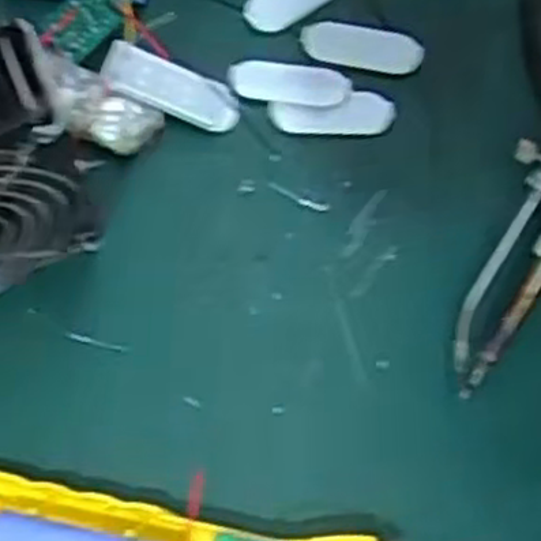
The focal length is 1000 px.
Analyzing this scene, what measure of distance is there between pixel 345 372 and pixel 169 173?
10.8cm

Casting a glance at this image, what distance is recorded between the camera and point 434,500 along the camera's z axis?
1.268 feet

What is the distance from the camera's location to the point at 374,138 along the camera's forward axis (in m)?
0.426

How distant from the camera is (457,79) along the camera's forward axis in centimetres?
43.0

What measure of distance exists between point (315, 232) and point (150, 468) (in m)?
0.114

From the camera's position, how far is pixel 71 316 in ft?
1.311

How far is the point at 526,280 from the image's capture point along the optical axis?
36.5 cm

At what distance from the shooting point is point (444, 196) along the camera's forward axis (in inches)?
16.35

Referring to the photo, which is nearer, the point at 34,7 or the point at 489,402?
the point at 489,402

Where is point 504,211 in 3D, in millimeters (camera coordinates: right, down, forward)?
(94, -24, 412)

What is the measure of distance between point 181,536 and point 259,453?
0.145 ft

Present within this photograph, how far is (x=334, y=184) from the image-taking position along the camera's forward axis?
1.379ft

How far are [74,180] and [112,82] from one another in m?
0.088

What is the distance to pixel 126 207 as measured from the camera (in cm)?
41.1

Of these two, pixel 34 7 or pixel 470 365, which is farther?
pixel 34 7

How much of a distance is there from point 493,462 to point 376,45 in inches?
7.01

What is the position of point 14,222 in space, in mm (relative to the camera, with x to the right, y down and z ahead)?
(-90, -17, 349)

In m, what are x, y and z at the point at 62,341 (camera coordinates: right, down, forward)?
(-0.083, 0.028, 0.398)

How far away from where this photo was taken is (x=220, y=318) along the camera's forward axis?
0.404 meters
